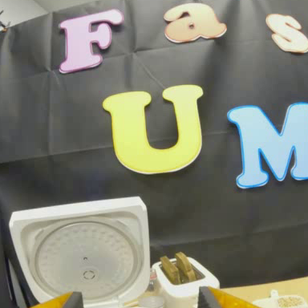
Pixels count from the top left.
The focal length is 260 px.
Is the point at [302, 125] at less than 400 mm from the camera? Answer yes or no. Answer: no
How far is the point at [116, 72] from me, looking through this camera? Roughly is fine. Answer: 97 cm
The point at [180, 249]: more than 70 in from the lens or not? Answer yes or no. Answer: no
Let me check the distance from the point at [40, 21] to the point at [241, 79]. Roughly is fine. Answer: 102 cm
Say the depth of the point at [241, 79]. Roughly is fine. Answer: 91 cm
